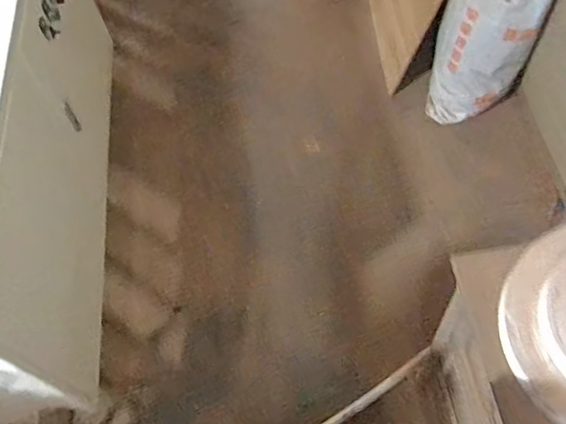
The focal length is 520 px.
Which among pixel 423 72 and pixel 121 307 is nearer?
pixel 121 307

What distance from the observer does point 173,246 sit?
183.1 cm

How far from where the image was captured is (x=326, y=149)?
1903 millimetres

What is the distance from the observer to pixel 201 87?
221.9 centimetres

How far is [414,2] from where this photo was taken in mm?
1871

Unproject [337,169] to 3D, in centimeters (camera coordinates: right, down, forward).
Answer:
(19.6, -14.6, 187.5)

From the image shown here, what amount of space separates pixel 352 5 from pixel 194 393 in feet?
5.779

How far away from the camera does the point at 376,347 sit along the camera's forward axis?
150.8 cm

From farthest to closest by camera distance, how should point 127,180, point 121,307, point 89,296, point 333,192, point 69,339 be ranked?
1. point 127,180
2. point 333,192
3. point 121,307
4. point 89,296
5. point 69,339

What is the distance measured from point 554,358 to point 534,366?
0.029 m

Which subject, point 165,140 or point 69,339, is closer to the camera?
point 69,339

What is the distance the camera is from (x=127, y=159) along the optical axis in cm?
211.7

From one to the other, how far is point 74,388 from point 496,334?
2.524 feet

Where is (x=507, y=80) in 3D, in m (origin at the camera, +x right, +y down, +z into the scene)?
(0.765, -0.443, 1.770)

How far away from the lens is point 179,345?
5.255ft

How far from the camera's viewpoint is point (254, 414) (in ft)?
4.996

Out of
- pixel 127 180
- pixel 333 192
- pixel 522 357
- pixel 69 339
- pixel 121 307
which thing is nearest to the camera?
pixel 522 357

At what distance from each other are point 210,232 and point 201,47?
34.20 inches

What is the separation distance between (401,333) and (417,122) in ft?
2.782

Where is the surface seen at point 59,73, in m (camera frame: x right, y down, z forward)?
(-0.483, -0.296, 1.212)

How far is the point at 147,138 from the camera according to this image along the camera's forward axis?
2.150m

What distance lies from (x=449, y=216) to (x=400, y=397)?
66.7 cm

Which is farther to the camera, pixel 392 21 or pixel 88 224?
pixel 392 21
